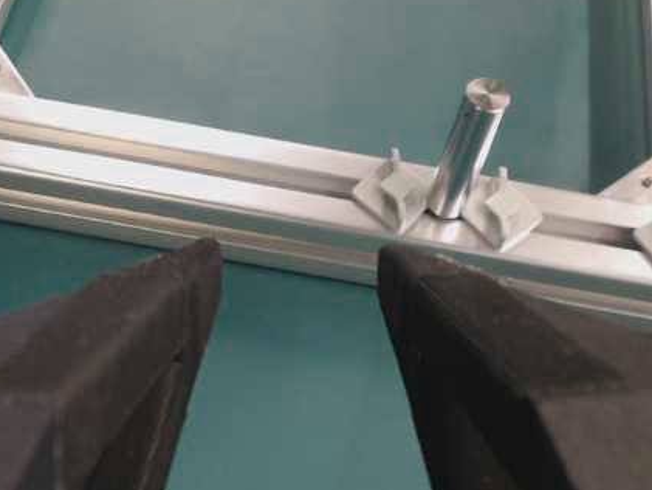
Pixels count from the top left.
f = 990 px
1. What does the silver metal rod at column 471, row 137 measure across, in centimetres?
About 1.2 cm.
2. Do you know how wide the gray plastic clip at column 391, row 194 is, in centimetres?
About 2.0 cm.
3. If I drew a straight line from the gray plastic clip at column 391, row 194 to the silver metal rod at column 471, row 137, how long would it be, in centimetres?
About 3.9 cm.
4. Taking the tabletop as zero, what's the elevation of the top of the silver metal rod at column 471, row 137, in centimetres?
About 8.1 cm.
